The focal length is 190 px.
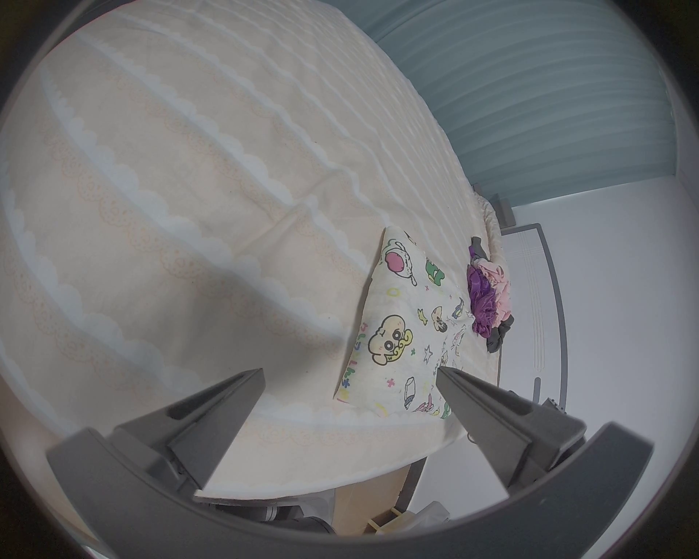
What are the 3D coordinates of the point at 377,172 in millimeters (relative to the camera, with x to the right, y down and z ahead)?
(42, -157, 252)

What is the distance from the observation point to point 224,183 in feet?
0.369

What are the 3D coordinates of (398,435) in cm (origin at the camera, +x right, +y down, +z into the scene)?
(6.7, 21.0, 20.6)

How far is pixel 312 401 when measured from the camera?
13.4 centimetres

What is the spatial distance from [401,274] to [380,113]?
1.178 feet

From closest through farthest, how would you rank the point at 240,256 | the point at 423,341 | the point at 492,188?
the point at 240,256, the point at 423,341, the point at 492,188

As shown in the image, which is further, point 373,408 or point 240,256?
point 373,408

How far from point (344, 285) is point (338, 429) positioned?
0.448 ft

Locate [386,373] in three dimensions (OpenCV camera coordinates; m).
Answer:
(0.031, 0.079, 0.148)

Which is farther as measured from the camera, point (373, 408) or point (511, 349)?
point (511, 349)

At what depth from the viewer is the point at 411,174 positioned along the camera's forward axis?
34.1cm

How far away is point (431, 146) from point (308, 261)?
66.4cm

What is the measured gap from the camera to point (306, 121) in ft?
0.567

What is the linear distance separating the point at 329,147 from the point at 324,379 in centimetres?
24.1

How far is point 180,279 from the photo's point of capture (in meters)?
0.086

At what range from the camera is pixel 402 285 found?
0.600 ft

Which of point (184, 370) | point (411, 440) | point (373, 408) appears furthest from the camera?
point (411, 440)

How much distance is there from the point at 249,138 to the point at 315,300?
0.151 metres

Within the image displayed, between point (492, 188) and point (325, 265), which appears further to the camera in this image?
point (492, 188)

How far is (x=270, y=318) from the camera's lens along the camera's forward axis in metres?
0.124

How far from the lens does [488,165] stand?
112.8cm

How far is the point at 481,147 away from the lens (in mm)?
1038

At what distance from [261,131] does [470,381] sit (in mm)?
233
